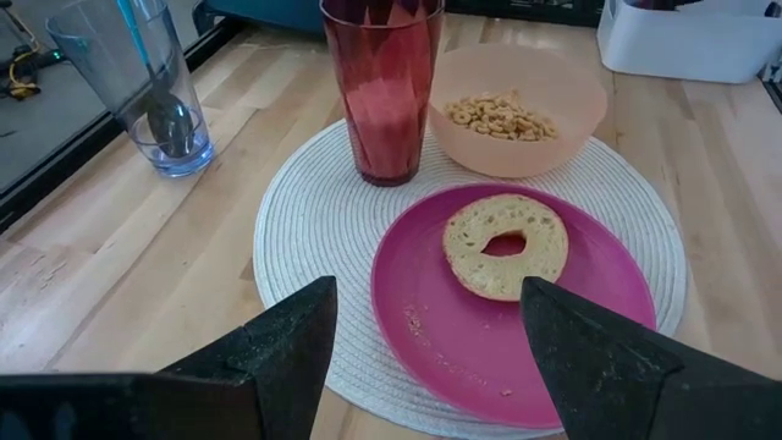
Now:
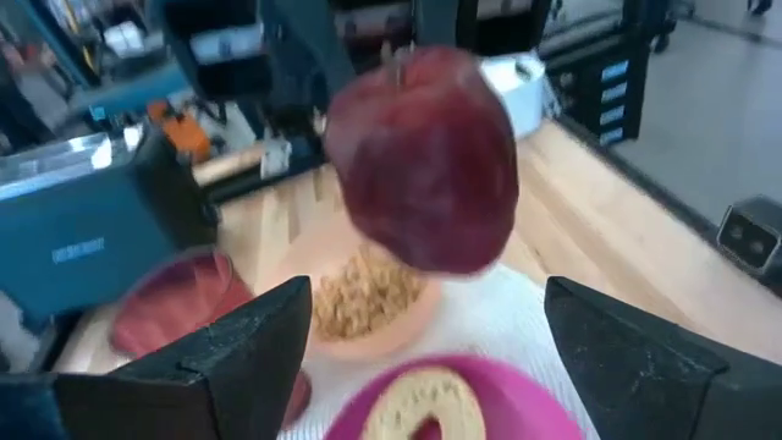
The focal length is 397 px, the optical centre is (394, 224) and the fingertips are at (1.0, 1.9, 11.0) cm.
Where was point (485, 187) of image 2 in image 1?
out of view
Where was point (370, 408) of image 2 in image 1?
[469, 203]
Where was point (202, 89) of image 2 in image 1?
out of view
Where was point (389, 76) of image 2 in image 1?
out of view
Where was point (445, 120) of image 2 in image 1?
out of view
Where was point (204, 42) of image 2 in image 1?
out of view
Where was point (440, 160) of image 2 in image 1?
out of view
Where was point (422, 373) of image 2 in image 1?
[526, 201]
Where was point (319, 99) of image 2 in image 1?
out of view
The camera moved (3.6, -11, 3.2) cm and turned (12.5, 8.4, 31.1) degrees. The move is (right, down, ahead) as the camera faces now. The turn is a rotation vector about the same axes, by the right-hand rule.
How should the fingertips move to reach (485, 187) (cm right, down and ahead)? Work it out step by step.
Match in image 1: out of view, so can't triangulate
Depth by eye ~ 10.8 cm
Right of the camera = (x - centre x) * depth / focal length = (485 - 394) * 10.8 / 397 = 2.5 cm
Down from the camera = (y - centre y) * depth / focal length = (187 - 224) * 10.8 / 397 = -1.0 cm
From the fingertips = (right, down, depth) - fingertips = (2.5, -1.0, 10.8) - (1.0, 1.9, 11.0) = (1.5, -2.9, -0.2) cm
Between the fingers? no
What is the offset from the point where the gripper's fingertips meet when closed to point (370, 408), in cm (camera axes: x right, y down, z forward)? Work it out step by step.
Match in image 1: (469, 203)
Lens distortion: small
Corrected for the turn = (469, 203) rotated by (-12.5, -8.4, -31.1) degrees = (414, 266)
Shift in y = 266 - 408 = -142 px
Pixels from centre = 266 - 224 = 42 px
Depth = (focal length * move down - pixels from centre * move ahead) / shift = (397 * (-11) - 42 * 3.2) / (-142) = (-4367 - 134.4) / (-142) = -4501.4 / (-142) = 31.7 cm
Right of the camera ~ -1.9 cm
Down from the camera ~ 14.9 cm
From the fingertips = (right, down, depth) - fingertips = (-1.9, 14.9, 31.7) - (1.0, 1.9, 11.0) = (-2.9, 13.0, 20.7) cm
Between the fingers? no
